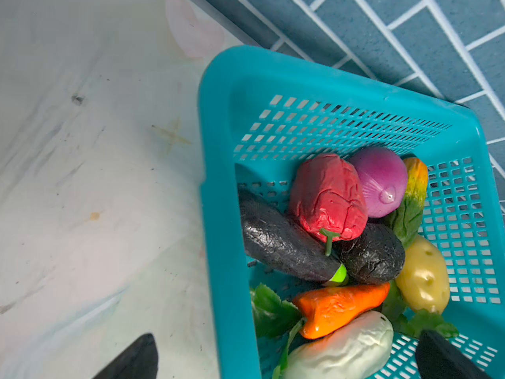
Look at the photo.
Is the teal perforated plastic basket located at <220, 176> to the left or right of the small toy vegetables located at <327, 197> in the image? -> left
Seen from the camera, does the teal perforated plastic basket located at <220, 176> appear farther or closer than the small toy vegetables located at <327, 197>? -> closer
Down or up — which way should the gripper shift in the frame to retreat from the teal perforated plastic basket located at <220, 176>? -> down
